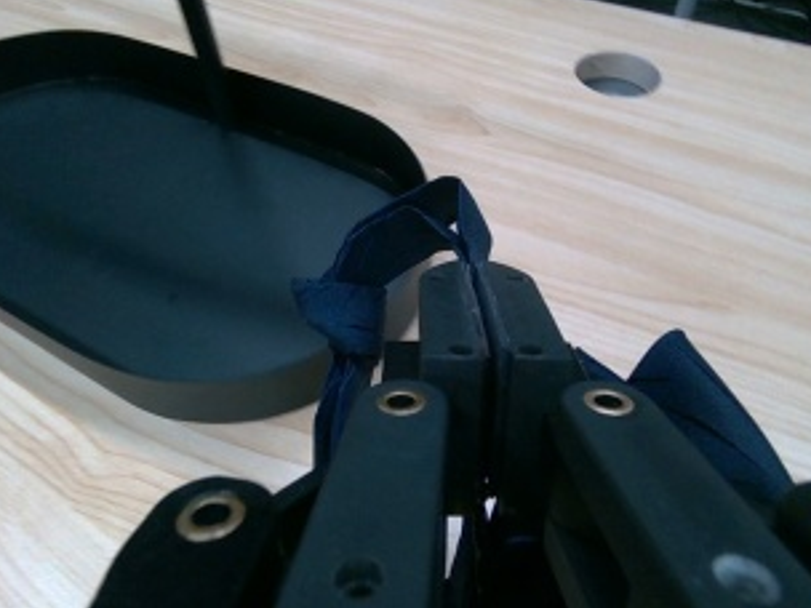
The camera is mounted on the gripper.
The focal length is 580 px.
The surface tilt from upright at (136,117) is 88 degrees.
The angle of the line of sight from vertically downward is 38 degrees.
